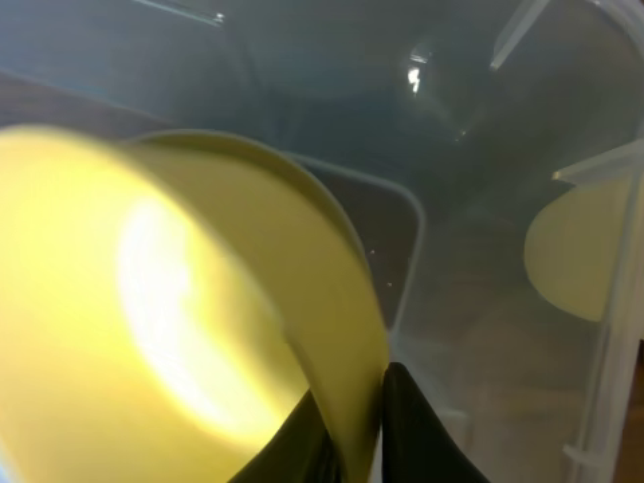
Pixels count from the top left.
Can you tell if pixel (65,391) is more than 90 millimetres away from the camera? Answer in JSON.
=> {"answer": true}
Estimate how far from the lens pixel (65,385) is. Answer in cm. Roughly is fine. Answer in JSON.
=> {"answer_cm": 14}
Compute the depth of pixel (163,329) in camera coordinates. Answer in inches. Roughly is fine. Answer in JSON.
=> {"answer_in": 6}
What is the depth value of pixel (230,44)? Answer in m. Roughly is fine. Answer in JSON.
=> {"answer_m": 0.22}
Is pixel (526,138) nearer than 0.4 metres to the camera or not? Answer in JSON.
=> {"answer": true}
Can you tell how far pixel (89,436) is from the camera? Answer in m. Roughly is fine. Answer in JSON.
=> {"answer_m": 0.14}
